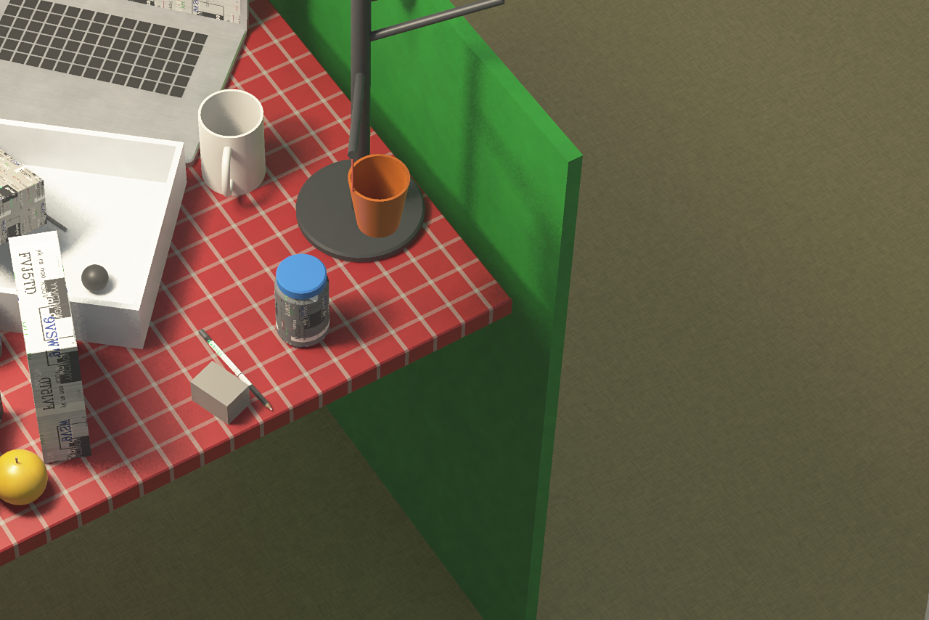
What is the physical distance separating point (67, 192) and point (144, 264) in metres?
0.150

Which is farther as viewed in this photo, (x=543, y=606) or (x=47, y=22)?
(x=543, y=606)

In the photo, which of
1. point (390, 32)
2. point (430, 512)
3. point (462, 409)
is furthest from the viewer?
point (430, 512)

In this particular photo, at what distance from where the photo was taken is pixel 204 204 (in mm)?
3406

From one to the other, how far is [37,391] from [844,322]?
178.9cm

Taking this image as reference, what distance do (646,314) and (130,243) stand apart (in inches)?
51.88

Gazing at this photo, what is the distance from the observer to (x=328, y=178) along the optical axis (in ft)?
11.218

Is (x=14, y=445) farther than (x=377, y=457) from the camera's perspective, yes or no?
No

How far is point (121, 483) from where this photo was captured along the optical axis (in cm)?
315.3

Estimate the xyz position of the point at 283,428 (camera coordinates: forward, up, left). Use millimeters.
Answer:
(4318, -184, 281)

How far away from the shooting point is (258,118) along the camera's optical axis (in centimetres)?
338.9

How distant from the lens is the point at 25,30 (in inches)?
139.98

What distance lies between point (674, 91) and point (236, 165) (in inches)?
61.10

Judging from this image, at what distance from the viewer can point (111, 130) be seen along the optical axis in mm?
3458

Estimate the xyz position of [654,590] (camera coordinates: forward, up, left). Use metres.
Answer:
(4.160, -0.420, -0.284)

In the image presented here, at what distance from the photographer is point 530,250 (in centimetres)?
337.2

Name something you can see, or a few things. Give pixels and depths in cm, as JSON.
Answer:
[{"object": "ball", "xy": [94, 277], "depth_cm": 329.0}, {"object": "laptop", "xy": [118, 63], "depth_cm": 352.6}]

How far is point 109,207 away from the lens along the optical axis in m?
3.394
